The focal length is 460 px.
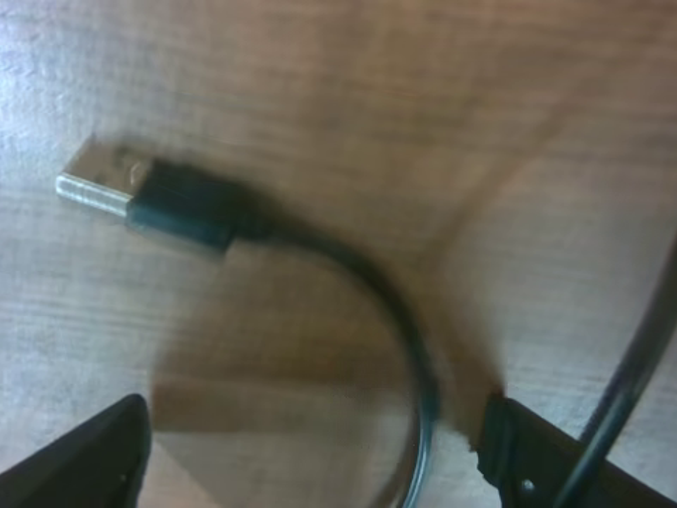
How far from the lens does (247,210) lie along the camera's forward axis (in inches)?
3.45

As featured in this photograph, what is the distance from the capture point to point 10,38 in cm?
8.0

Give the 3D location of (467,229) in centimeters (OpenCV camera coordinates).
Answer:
(2.5, -0.5, 8.9)

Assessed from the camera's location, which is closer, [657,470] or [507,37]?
[507,37]

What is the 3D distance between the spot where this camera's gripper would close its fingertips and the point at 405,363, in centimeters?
2.1

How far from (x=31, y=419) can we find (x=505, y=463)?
4.01 inches

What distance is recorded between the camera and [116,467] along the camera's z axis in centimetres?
7.8

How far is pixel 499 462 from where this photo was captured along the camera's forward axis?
0.09 metres

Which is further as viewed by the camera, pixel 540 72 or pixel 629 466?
pixel 629 466

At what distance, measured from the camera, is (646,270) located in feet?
0.30

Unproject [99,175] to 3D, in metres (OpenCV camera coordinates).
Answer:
(-0.046, -0.015, 0.085)

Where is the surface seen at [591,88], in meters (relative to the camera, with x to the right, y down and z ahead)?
(0.045, -0.030, 0.082)

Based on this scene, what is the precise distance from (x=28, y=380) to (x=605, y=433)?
126 millimetres

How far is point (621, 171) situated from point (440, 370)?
0.05 meters

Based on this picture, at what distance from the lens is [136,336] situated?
0.09 metres

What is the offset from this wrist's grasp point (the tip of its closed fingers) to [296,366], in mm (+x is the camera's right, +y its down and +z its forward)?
(-5, -11, 2)

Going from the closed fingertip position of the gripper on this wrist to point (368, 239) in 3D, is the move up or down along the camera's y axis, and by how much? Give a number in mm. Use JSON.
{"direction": "up", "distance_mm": 37}

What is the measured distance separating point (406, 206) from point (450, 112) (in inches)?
0.74

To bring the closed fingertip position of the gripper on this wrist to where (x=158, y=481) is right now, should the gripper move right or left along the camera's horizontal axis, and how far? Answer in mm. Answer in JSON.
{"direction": "left", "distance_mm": 38}

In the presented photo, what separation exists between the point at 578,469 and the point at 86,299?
0.09m

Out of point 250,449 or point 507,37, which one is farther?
point 250,449

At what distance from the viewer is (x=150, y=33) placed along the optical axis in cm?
7.9

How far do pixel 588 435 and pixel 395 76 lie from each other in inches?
3.38

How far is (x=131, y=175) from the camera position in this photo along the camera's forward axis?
8.5 centimetres

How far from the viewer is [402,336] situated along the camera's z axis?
9.5 centimetres
